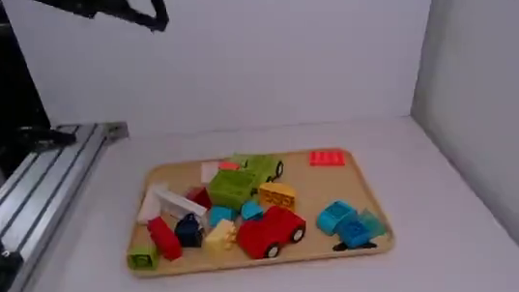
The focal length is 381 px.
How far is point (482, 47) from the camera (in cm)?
61.2
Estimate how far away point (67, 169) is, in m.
0.67
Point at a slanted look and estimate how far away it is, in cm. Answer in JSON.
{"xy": [278, 194], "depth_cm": 59.2}
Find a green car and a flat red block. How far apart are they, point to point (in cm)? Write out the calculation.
Green car: at (259, 167), depth ≈ 65.7 cm
Flat red block: at (327, 157), depth ≈ 71.3 cm
Offset across the image ≈ 12.9 cm
Depth offset = 71.3 - 65.7 = 5.6 cm
Total distance = √(offset across the image² + depth offset²) = √(12.9² + 5.6²) = 14.1 cm
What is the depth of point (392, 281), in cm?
48.4
